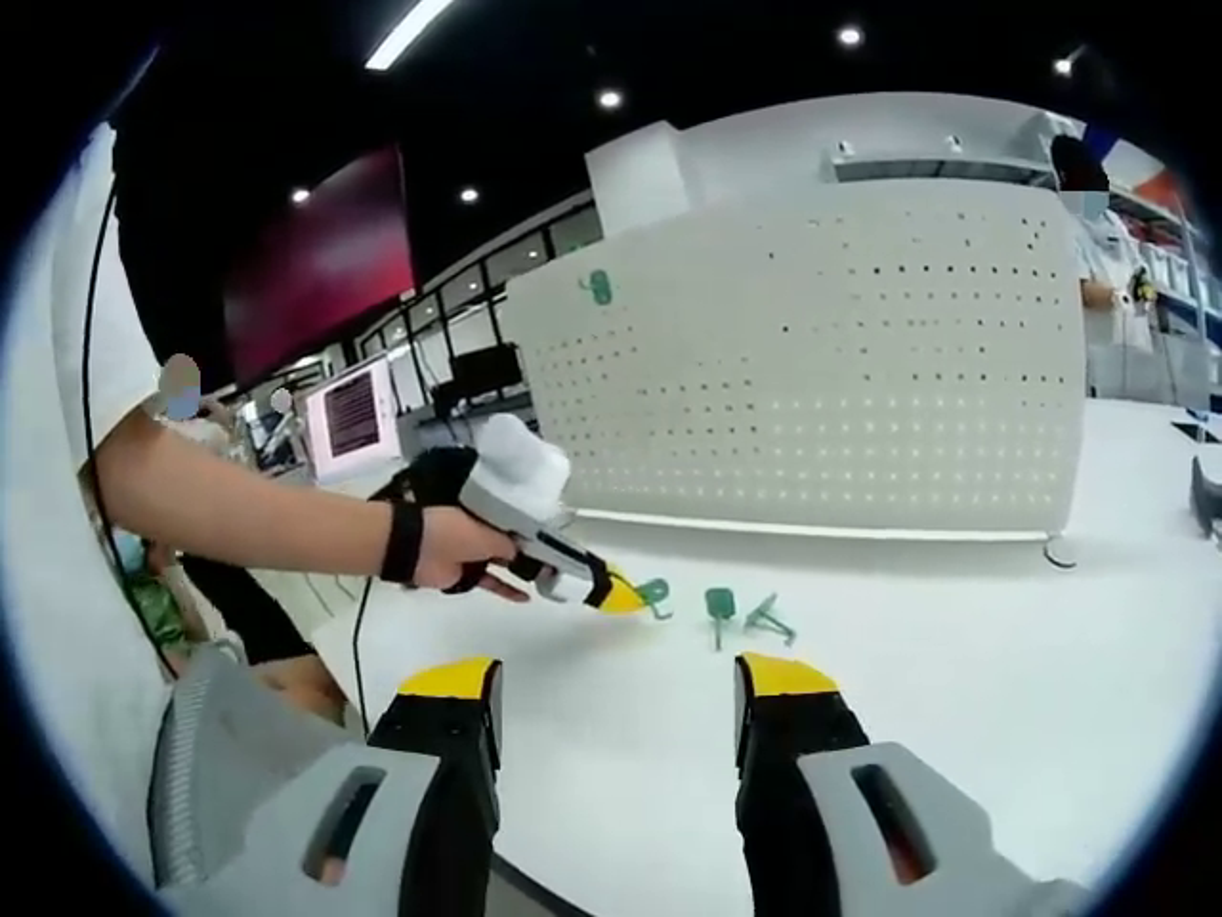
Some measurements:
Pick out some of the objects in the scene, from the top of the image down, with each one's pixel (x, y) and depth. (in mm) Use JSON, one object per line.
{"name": "green plastic hook", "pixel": [598, 283], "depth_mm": 450}
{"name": "white pegboard", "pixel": [898, 354], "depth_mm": 305}
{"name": "computer monitor", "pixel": [476, 373], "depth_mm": 2827}
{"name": "computer monitor", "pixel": [350, 419], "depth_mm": 752}
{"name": "green plastic hook", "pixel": [655, 591], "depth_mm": 352}
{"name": "green plastic hook", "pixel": [720, 602], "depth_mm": 320}
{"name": "green plastic hook", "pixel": [762, 618], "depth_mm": 322}

